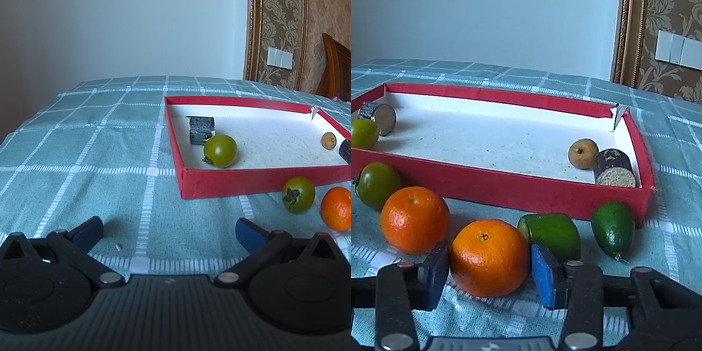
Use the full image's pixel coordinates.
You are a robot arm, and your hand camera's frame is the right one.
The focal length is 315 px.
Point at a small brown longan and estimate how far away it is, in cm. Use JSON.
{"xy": [583, 153], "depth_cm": 27.9}
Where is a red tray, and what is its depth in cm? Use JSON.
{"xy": [476, 185], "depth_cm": 22.9}
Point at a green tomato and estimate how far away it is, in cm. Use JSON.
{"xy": [361, 133], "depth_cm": 28.5}
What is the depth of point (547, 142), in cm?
33.9
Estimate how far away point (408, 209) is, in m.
0.183
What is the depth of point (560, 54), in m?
0.879
